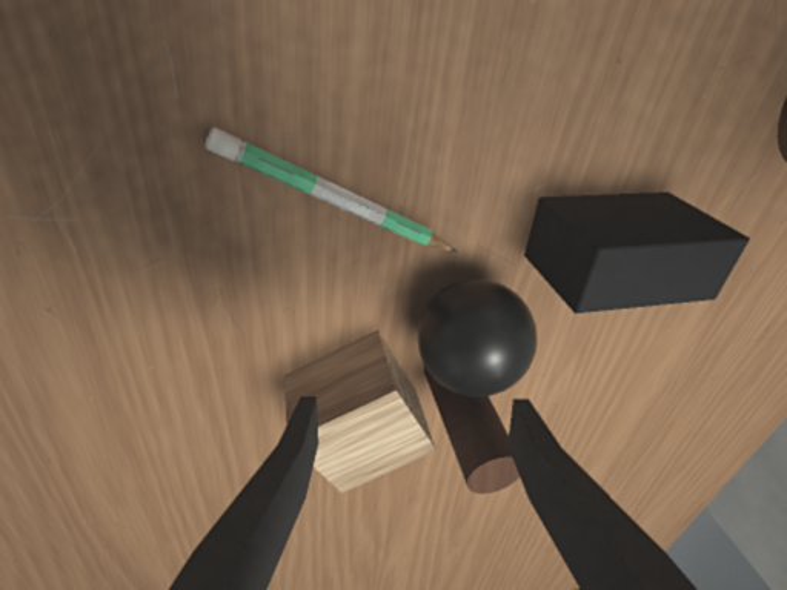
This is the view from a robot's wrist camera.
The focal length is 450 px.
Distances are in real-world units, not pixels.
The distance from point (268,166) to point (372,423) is 12 cm.
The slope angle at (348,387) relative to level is 90°.
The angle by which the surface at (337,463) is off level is 0°.
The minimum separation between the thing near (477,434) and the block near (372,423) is 1 cm.
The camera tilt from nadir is 38°.
